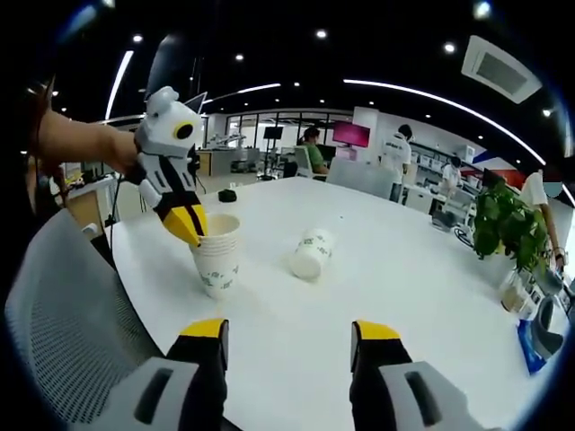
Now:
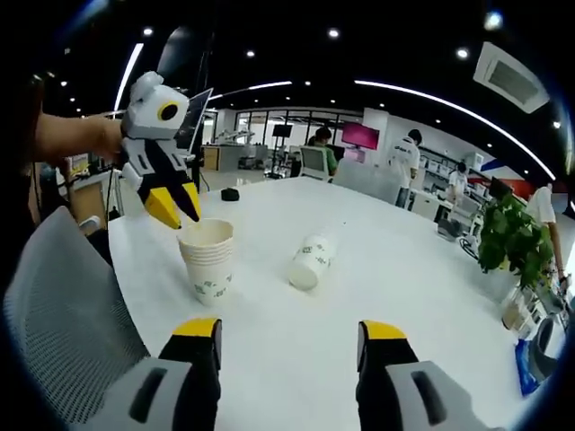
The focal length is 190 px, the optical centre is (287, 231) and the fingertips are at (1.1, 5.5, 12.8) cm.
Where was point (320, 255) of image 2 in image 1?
[321, 246]
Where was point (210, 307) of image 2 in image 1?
[217, 300]
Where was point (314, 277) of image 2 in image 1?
[317, 266]
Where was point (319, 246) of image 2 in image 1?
[320, 237]
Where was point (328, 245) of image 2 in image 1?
[328, 236]
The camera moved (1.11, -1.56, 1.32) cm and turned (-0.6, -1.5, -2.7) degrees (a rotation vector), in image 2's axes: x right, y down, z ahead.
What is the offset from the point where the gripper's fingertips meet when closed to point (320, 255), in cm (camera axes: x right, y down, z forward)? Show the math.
In image 1: (321, 246)
Lens distortion: small
With the camera's turn undone = (321, 246) rotated by (0.6, 1.5, 2.7) degrees = (325, 246)
Disparity in y = 246 − 255 = -9 px, too small to triangulate
Depth ≈ 30.2 cm
Right of the camera ≈ 5.3 cm
Down from the camera ≈ 4.0 cm
Offset = (right, down, depth) − fingertips = (5.3, 4.0, 30.2) − (1.1, 5.5, 12.8) = (4.2, -1.5, 17.4) cm
Is that point where the fingertips would close? no
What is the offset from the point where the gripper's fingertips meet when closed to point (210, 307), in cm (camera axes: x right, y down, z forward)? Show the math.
In image 1: (217, 300)
Lens distortion: too large to triangulate
Depth ≈ 24.4 cm
Right of the camera ≈ -11.2 cm
Down from the camera ≈ 11.1 cm
Offset = (right, down, depth) − fingertips = (-11.2, 11.1, 24.4) − (1.1, 5.5, 12.8) = (-12.3, 5.6, 11.6) cm
Is that point where the fingertips would close? no
